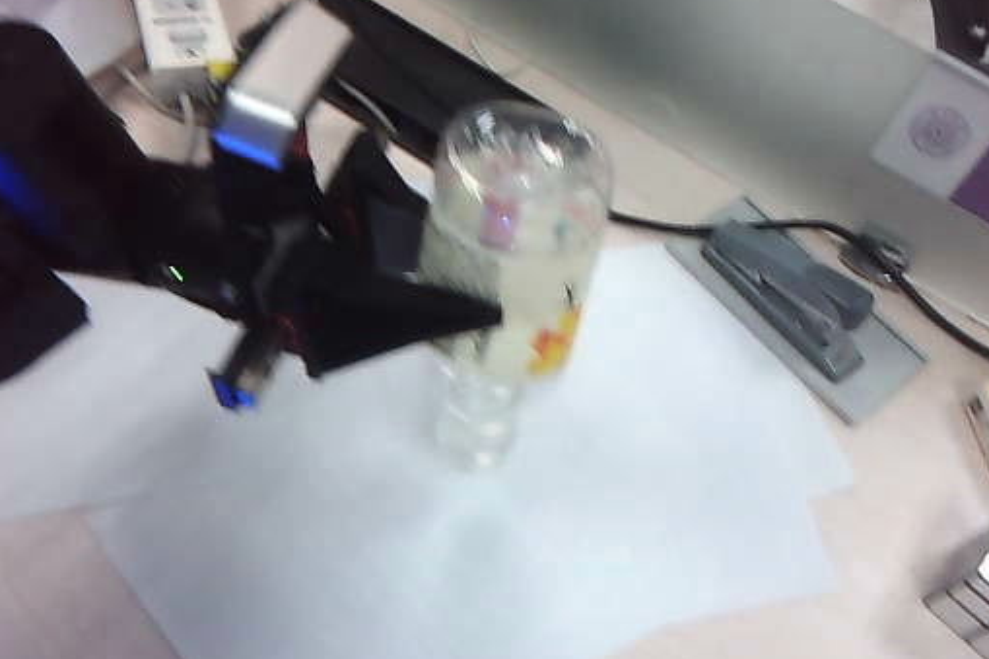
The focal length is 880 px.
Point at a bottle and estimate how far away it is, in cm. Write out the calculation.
Position in the image: (502, 265)
Endpoints: (418, 271), (586, 299)
Apparent size = sqrt((586 - 418)^2 + (299 - 271)^2) = 170 px
Real size: about 7.1 cm
Depth = focal length * real size / apparent size = 880 * 7.1 / 170 = 36.8 cm
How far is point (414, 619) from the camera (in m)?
0.470
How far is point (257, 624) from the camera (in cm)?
45.4
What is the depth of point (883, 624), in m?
0.520
